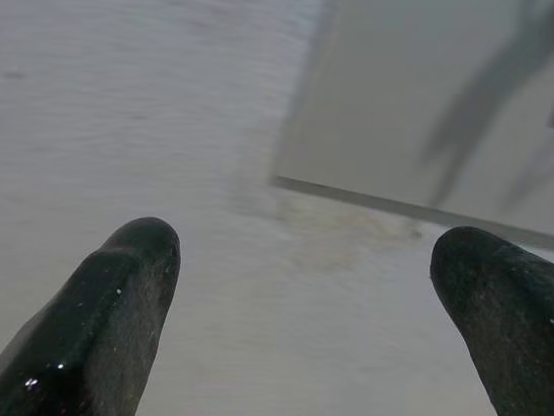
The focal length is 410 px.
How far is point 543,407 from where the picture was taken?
0.213ft

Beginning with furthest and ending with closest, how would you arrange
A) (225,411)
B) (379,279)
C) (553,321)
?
(225,411) → (379,279) → (553,321)

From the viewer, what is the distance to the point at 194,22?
171 mm

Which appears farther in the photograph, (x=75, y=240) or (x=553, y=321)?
(x=75, y=240)

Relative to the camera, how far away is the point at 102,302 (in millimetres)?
64

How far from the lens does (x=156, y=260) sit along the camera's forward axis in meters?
0.09

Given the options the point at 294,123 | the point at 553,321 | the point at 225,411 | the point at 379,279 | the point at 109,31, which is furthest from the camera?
the point at 225,411

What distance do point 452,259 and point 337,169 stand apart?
0.12m

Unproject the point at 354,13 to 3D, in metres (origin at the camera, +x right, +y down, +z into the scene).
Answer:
(0.033, -0.083, 0.173)

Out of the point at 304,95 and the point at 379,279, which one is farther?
the point at 379,279

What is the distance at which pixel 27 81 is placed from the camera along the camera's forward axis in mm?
177

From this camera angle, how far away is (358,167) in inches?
8.23

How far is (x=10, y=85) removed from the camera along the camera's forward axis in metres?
0.18

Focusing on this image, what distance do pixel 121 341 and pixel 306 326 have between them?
209 mm

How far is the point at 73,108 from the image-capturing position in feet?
0.61

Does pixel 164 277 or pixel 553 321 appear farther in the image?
pixel 164 277

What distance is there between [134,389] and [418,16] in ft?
0.57

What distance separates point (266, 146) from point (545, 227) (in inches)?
6.75

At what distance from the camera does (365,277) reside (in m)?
0.25

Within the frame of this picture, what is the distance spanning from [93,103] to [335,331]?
195mm

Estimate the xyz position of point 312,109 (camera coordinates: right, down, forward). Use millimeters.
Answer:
(17, -46, 193)

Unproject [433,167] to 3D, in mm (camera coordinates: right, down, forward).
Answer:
(81, -21, 212)

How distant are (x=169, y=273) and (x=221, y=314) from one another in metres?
0.17
